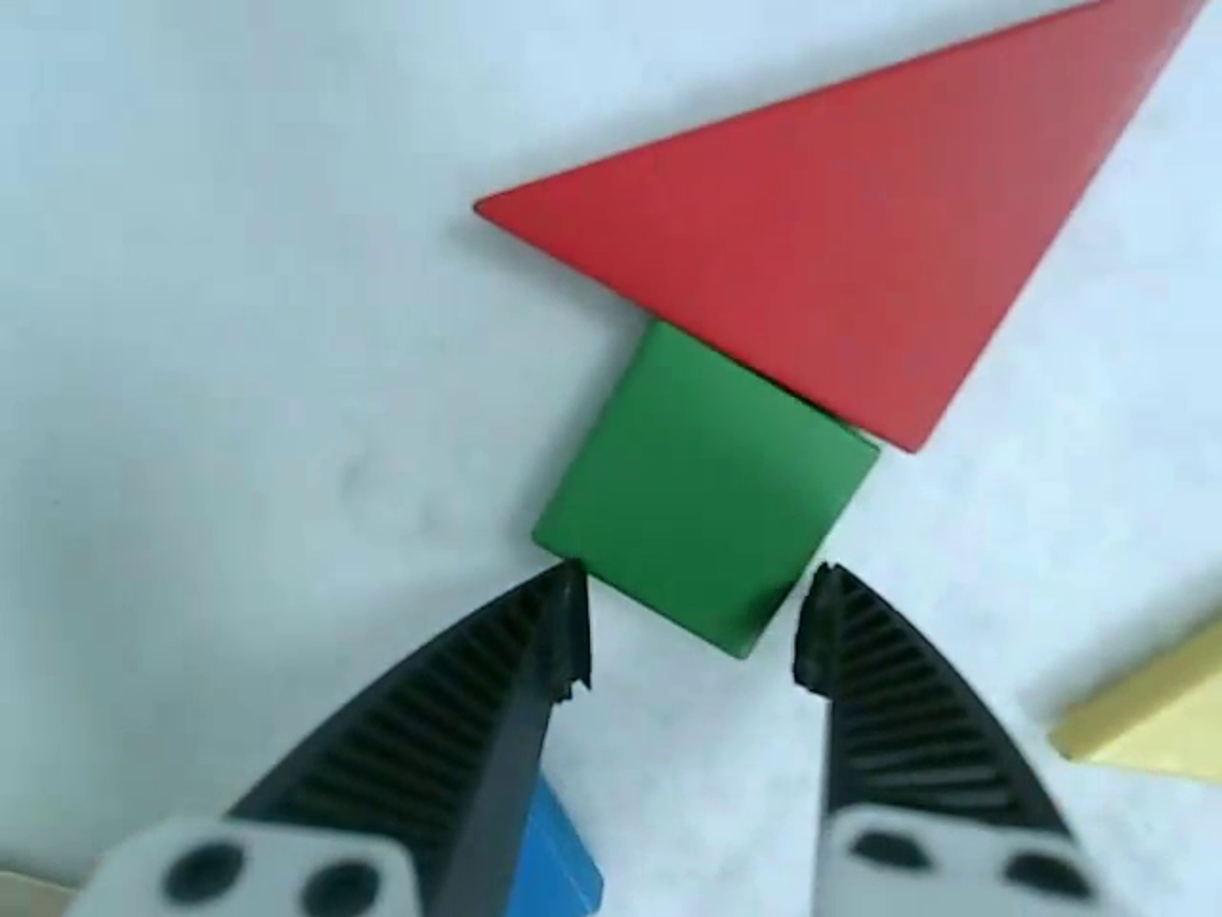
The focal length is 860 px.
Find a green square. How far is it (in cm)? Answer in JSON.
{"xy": [705, 480], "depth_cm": 12.5}
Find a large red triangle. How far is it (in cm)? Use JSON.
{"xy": [860, 251], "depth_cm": 11.9}
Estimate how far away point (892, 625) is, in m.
0.107
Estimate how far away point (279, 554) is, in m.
0.143
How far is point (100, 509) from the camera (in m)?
0.145
